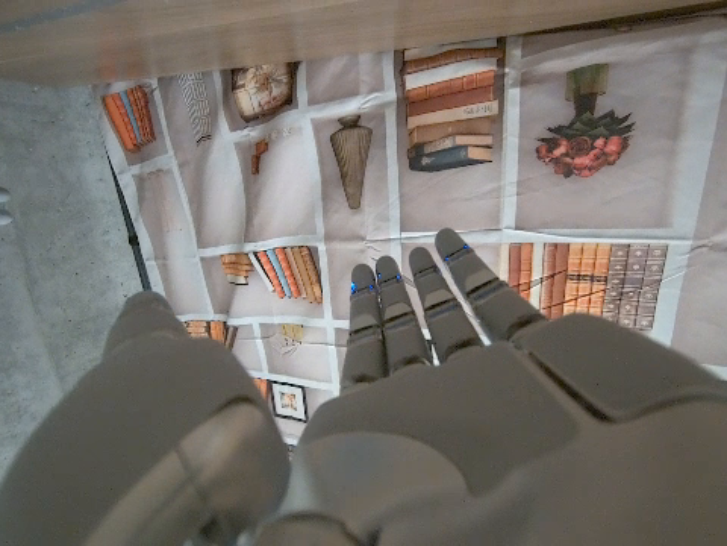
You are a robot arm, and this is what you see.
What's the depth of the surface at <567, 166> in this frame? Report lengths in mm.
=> 438 mm
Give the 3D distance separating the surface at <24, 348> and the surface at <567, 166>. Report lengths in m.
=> 1.101 m
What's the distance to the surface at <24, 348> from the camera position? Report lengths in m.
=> 0.746 m
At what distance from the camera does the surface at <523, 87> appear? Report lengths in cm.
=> 44.1 cm
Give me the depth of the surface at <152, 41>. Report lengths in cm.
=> 47.6 cm
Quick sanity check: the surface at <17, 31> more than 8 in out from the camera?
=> Yes
